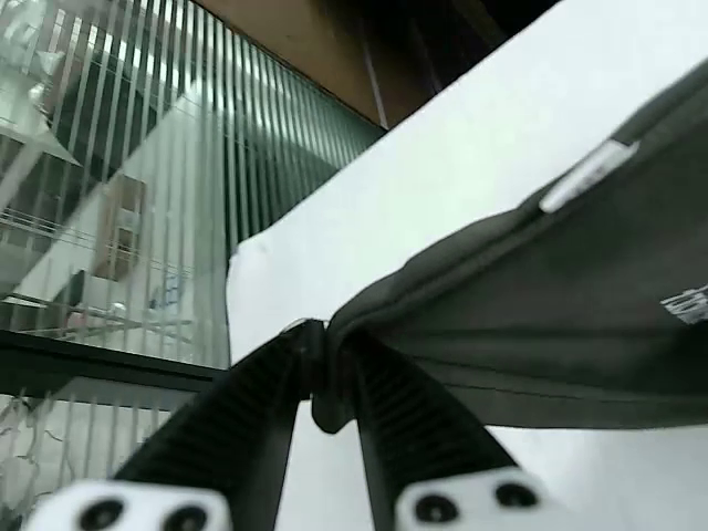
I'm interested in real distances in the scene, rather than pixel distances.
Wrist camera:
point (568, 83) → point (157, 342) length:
658 mm
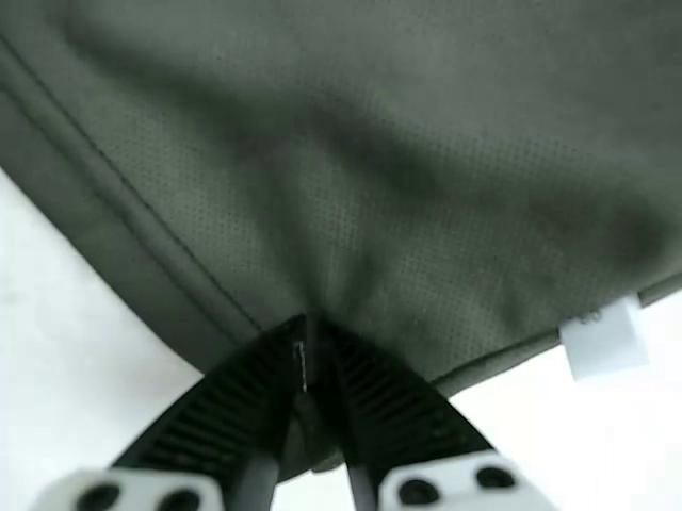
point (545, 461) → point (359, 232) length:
82 mm
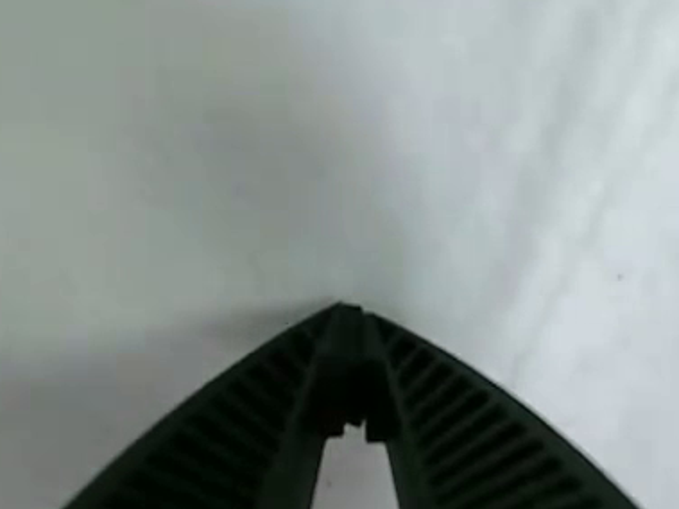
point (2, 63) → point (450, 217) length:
68 mm
